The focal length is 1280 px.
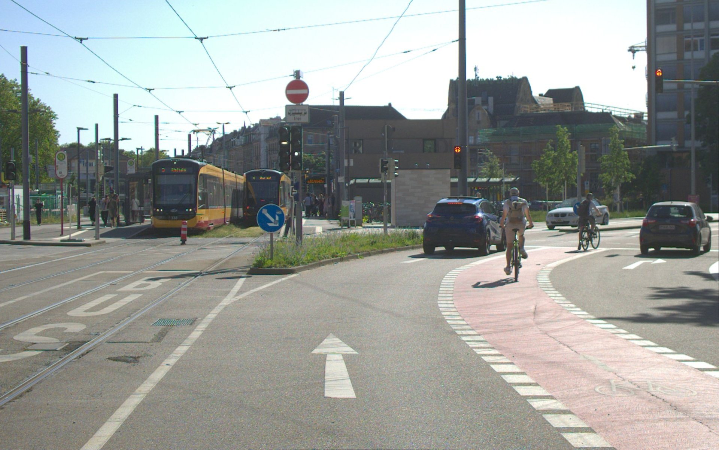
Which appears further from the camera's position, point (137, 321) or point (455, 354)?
point (137, 321)

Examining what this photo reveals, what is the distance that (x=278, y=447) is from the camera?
806 cm

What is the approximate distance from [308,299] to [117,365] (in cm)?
848

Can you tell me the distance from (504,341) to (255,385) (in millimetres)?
4380

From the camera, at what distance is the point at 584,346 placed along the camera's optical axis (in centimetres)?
1387

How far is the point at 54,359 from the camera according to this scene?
12.4 m

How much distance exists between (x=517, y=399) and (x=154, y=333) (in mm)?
5921

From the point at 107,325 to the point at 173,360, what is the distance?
3835mm

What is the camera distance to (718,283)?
83.7ft

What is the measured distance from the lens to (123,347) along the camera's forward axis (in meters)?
13.4

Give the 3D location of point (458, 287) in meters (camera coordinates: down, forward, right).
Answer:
(1.21, 23.15, 1.82)

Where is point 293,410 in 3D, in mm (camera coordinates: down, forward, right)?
(1383, 9438, -467)

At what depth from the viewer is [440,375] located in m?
11.4

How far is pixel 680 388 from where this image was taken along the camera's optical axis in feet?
34.8

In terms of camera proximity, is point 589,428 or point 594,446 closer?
point 594,446

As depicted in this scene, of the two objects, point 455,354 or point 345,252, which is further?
point 345,252

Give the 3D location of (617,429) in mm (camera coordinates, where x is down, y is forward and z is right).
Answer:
(1418, 8776, 1783)

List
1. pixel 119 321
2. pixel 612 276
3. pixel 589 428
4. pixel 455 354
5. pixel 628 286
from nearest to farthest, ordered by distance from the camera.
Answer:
pixel 589 428 < pixel 455 354 < pixel 119 321 < pixel 628 286 < pixel 612 276

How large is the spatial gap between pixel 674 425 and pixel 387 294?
1279cm

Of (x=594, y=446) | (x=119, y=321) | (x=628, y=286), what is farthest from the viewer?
(x=628, y=286)

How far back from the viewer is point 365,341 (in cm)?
1422

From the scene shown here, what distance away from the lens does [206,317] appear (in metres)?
17.0

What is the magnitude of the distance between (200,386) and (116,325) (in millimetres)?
5414
